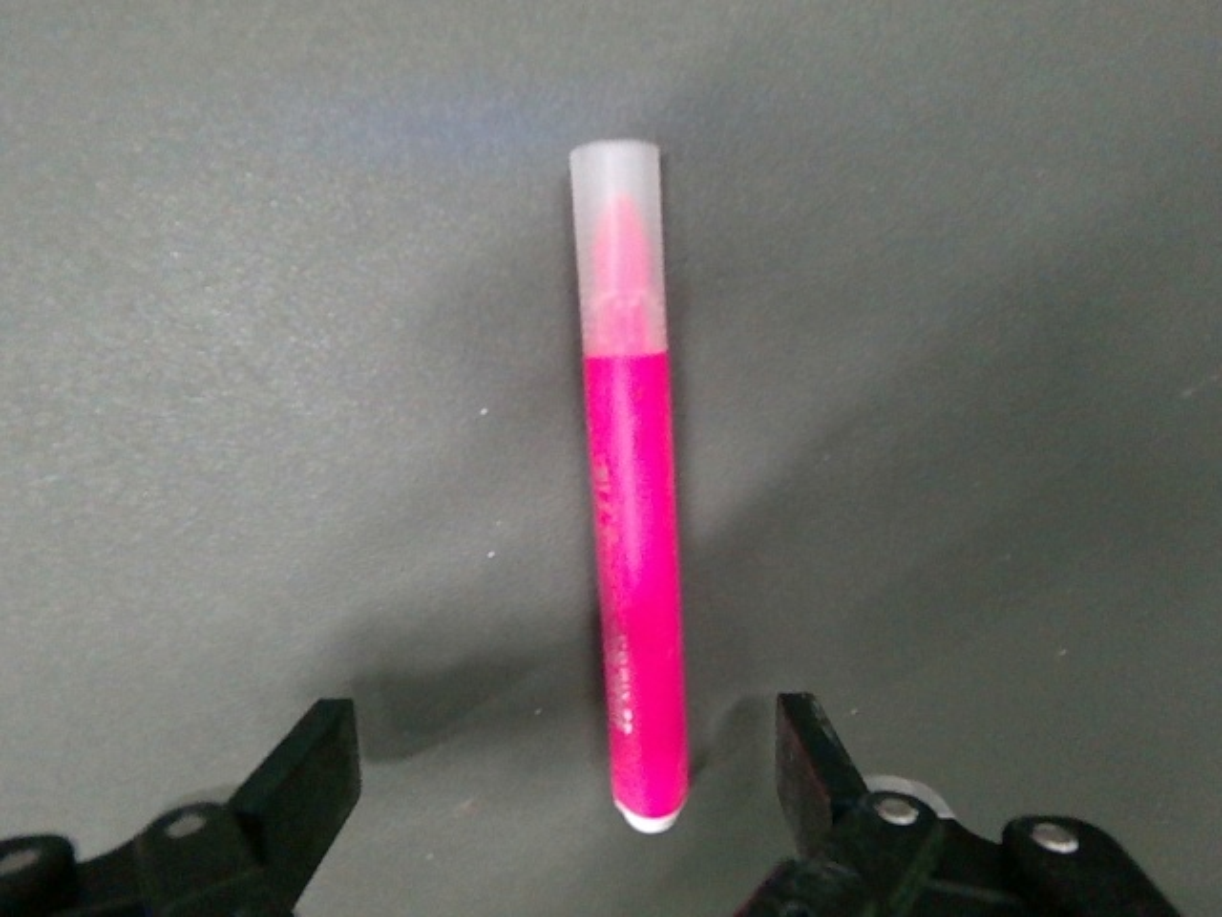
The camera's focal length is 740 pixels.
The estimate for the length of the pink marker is 13.3 centimetres.
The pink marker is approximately 1.6 centimetres in width.
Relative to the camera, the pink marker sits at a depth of 13.8 centimetres.
